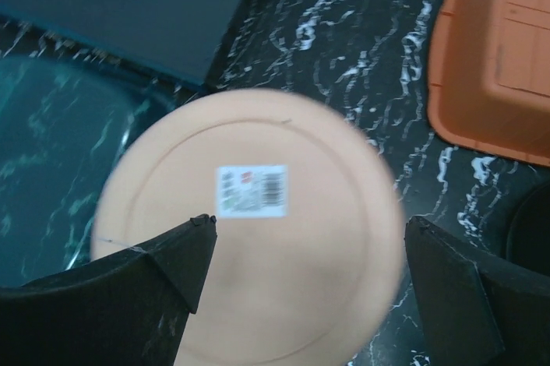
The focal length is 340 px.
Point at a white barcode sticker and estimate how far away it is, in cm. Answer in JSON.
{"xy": [250, 195], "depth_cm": 21.2}
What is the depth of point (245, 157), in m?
0.215
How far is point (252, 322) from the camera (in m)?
0.201
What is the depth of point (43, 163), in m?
0.452
